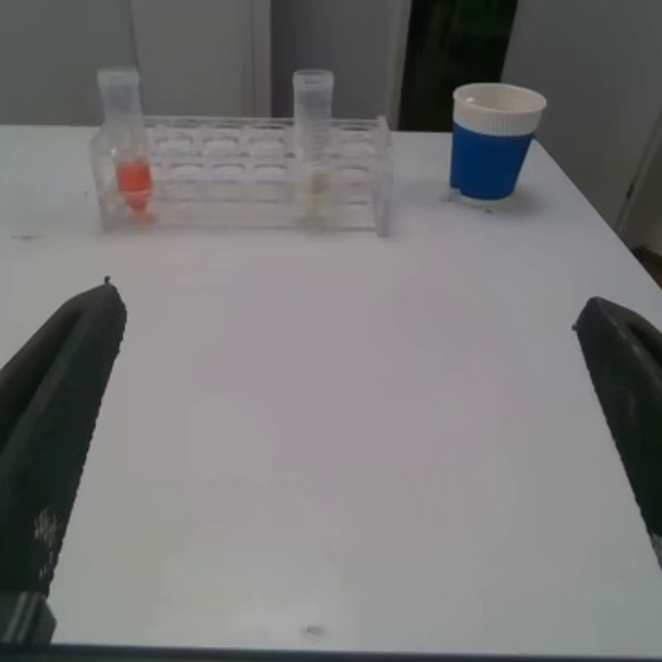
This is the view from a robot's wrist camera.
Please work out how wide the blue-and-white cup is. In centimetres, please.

6.5 cm

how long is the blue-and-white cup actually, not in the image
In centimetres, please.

10.4 cm

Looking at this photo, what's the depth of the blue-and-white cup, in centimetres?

52.8 cm

